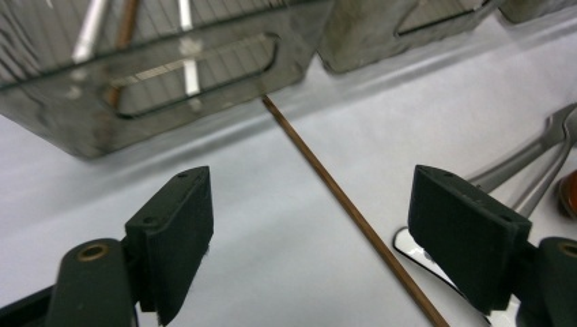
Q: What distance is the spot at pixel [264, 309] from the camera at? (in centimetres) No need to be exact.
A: 16 cm
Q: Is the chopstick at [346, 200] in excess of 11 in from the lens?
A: no
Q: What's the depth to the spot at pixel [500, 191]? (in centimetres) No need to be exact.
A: 21 cm
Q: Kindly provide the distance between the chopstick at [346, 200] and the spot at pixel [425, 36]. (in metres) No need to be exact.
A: 0.13 m
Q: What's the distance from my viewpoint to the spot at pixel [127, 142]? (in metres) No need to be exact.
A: 0.16 m
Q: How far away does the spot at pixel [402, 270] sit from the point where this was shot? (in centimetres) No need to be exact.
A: 18 cm
